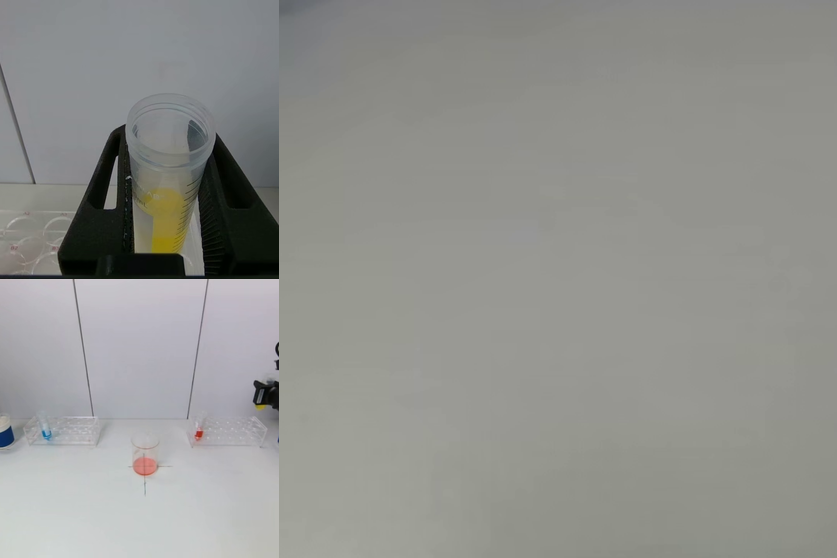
Query: Depth of the spot at (356, 46) minus depth of the spot at (523, 177)? I need it in centimetres. No need to be exact. Write numbers in words.
Result: Nine centimetres
Query: Depth of the spot at (479, 508) from the viewer? I need it in centimetres. No need to be exact. Write numbers in words.
Result: Twenty-six centimetres
Query: Say whether the spot at (574, 293) sits closer to the lens than the spot at (436, 60) does. Answer yes or no.
Result: Yes
Query: What is the depth value of the spot at (307, 78)? I need it in centimetres. No need to be exact. Write numbers in words.
Result: Forty-four centimetres
Query: depth from camera for the spot at (380, 155)
I need it in centimetres. No need to be exact. Write numbers in words.
Result: Thirty-nine centimetres
Query: For the log: distance between the spot at (356, 46) and the spot at (574, 293)? I need it in centimetres. No need to be exact. Write numbers in words.
Result: Twenty-one centimetres
